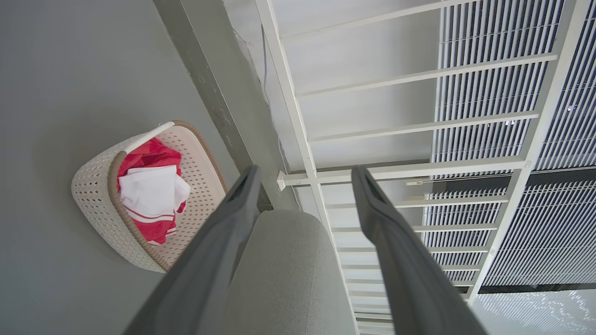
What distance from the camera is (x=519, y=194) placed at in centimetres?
88.3

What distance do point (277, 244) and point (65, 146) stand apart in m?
0.524

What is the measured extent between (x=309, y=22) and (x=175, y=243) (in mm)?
865

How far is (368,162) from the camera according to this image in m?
1.202

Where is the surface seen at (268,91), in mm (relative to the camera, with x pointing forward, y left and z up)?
(1039, 130, 314)

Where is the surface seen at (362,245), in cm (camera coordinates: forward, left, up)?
(132.4, -38.1, -49.8)

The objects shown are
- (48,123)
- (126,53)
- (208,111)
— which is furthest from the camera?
(208,111)

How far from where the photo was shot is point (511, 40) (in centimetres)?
64.3

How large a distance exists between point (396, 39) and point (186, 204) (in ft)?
3.049

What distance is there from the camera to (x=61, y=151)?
36.5 cm

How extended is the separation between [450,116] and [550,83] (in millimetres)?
283

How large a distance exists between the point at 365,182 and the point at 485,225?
131.8 centimetres

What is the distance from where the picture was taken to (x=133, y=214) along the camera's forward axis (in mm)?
411

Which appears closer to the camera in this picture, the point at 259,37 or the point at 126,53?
the point at 126,53

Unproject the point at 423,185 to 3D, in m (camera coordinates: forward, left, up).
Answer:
(1.046, -0.584, -0.119)

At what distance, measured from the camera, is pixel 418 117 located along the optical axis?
1027 mm

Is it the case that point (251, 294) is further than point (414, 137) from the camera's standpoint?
No

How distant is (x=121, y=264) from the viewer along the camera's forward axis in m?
0.434

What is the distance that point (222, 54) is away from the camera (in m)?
0.734

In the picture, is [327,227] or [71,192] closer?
[71,192]

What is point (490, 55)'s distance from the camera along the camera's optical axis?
2.215 ft

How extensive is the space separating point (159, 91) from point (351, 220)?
1093 mm

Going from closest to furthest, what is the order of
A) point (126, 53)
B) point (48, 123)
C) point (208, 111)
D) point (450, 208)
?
point (48, 123), point (126, 53), point (208, 111), point (450, 208)
